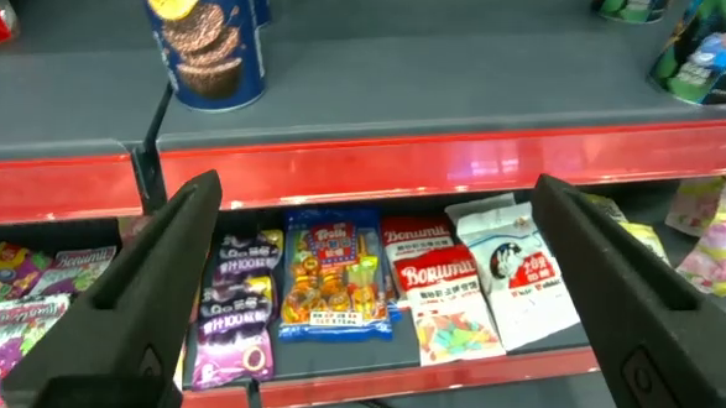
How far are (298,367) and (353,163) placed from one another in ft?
1.30

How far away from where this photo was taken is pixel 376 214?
720mm

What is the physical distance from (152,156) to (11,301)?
540 mm

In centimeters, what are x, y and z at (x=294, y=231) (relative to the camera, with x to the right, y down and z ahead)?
(-11.4, 4.7, 67.7)

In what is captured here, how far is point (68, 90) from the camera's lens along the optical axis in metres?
0.29

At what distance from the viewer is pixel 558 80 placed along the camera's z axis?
0.32 metres

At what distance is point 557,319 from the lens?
621mm

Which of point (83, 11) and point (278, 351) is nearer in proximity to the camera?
point (83, 11)

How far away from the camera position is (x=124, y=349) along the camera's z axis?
0.233ft

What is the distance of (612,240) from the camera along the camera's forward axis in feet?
0.35

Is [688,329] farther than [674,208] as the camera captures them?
No

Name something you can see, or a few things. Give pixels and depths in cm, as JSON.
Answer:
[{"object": "shelf", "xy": [450, 80], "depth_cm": 31.4}]

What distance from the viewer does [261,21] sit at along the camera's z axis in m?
0.37

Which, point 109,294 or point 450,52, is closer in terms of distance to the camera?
point 109,294

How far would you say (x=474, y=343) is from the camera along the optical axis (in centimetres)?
59.1

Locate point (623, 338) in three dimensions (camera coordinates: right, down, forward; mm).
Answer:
(58, 30, 92)

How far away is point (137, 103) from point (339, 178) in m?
0.16

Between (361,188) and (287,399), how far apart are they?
1.345ft
